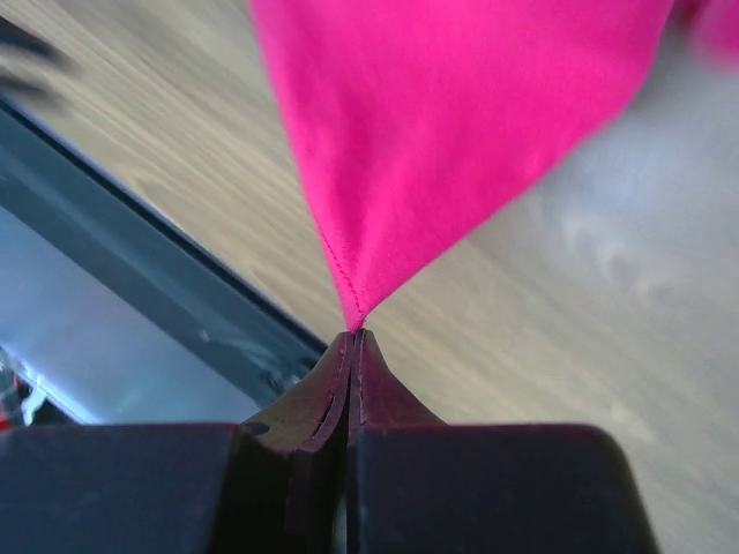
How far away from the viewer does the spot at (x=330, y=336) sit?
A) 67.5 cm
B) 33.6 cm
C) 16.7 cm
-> B
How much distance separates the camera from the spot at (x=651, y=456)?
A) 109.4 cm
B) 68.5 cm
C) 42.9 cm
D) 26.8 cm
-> D
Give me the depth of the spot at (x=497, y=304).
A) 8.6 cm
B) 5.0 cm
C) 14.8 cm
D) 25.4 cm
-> D
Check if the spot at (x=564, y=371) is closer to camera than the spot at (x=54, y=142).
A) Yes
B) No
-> A
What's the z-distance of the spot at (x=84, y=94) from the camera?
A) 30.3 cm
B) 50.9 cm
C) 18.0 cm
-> A
